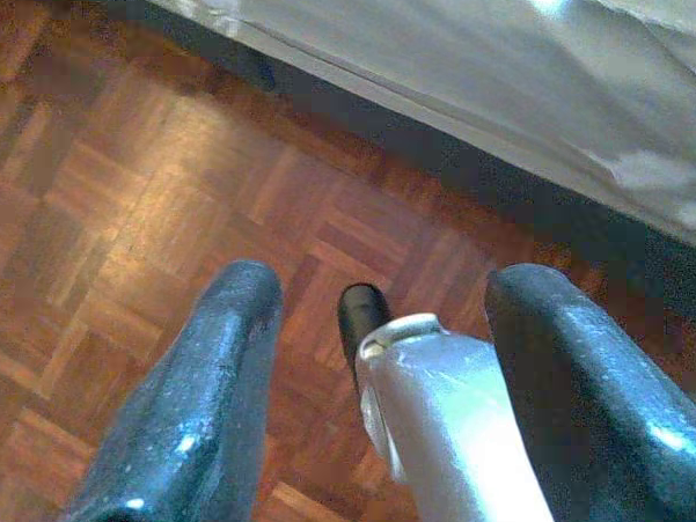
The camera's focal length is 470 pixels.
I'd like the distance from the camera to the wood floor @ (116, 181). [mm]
Depth: 699 mm.
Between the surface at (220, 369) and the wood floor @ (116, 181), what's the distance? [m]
The distance is about 0.73 m.
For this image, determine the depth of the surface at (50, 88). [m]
0.71 m, roughly.
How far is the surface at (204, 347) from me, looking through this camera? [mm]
Estimated at 66 mm.
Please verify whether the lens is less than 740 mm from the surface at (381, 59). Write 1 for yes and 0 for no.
1
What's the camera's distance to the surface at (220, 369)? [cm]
6 cm, roughly.
